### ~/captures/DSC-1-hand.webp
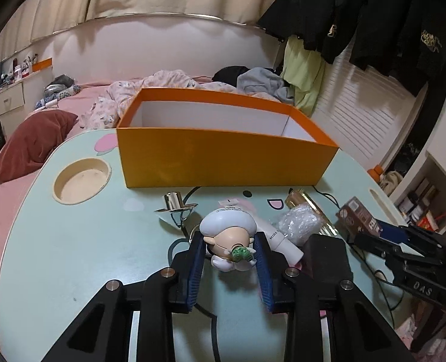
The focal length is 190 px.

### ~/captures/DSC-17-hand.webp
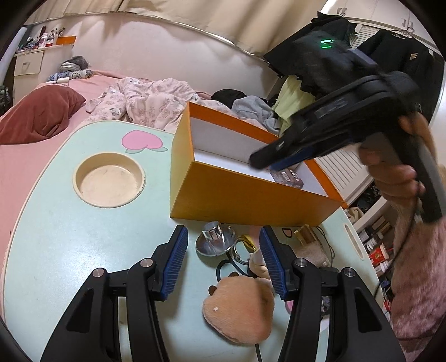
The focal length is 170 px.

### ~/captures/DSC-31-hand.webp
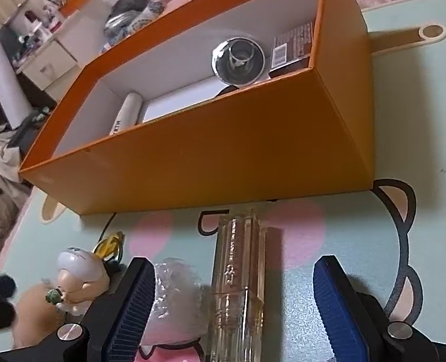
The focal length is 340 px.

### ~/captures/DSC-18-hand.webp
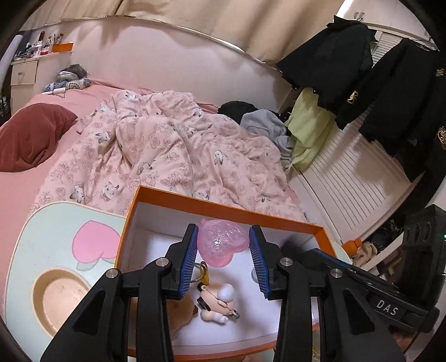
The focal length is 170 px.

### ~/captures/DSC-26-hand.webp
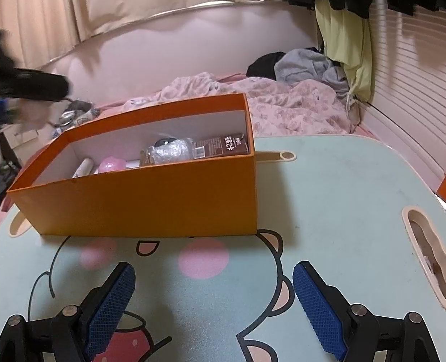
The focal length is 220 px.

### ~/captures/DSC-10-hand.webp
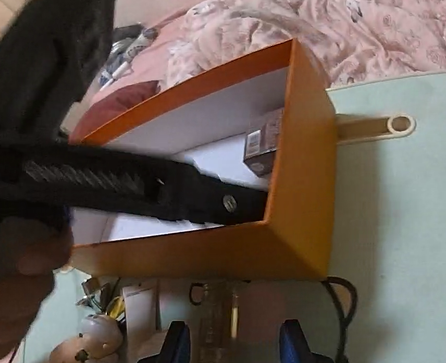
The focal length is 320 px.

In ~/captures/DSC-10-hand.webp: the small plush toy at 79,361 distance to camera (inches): 8
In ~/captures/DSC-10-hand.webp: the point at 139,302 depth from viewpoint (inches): 9
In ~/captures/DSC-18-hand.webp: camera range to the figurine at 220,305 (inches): 5
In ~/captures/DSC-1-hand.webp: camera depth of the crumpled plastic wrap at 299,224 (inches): 6
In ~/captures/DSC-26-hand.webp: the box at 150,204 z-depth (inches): 6
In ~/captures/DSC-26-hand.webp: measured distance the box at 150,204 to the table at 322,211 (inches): 5
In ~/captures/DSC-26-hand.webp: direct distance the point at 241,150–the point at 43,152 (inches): 9
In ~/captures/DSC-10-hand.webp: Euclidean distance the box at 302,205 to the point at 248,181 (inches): 3
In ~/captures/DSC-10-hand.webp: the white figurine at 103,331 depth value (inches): 8
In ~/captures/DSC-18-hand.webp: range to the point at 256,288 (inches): 7
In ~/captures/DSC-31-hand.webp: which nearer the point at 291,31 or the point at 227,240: point at 227,240
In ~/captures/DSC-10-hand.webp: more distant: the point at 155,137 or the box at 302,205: point at 155,137
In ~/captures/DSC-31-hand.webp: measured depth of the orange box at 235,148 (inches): 5
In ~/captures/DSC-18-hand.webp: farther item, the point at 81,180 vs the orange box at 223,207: point at 81,180
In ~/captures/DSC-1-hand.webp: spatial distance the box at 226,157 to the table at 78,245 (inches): 6
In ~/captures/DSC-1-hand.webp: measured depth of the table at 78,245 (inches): 4
